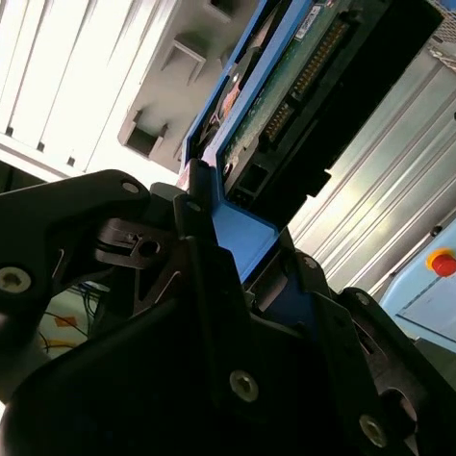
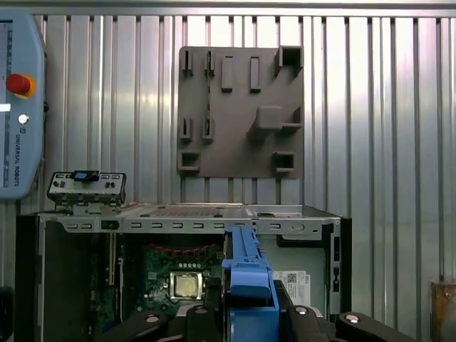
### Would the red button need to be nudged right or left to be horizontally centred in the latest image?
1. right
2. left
1

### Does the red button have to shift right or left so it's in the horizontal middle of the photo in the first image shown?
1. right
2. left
2

